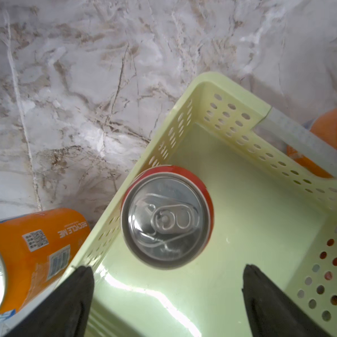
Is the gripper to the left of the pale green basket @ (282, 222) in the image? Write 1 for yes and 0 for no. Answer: 1
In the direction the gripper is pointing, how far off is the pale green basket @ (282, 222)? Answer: 4.4 in more.
